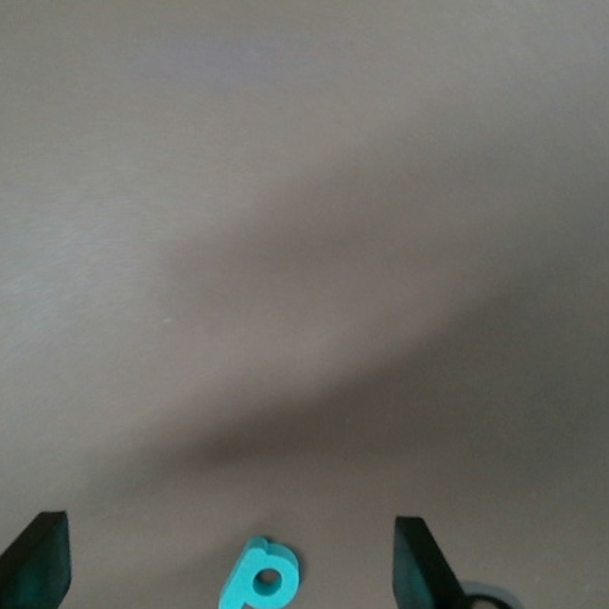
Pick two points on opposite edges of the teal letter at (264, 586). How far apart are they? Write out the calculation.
Actual size ≈ 2.6 cm
Edge pixels: (232, 570), (291, 600)
Size in the image = √((291 - 232)² + (600 - 570)²) = 66 px
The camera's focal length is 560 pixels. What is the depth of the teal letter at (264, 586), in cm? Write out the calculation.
Depth = focal length × actual size / size in the image = 560 × 2.6 / 66 = 22.1 cm
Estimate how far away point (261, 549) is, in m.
0.21
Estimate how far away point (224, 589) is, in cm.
21.3
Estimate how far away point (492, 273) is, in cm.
20.1
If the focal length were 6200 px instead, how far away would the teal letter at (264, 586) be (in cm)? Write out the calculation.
Depth = focal length × actual size / size in the image = 6200 × 2.6 / 66 = 244.2 cm
